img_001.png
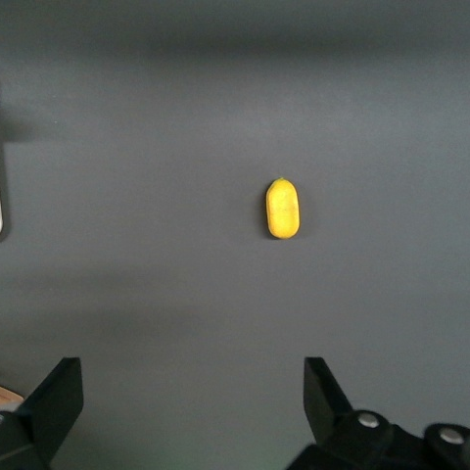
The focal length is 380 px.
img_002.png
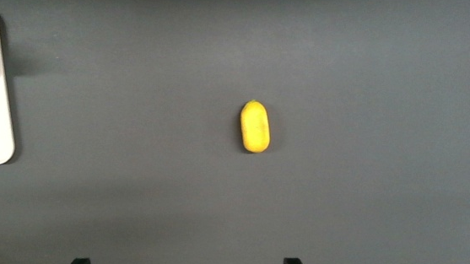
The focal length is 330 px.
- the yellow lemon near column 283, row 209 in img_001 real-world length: 0.09 m
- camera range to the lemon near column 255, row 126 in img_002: 0.52 m
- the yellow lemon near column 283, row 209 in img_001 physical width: 0.05 m
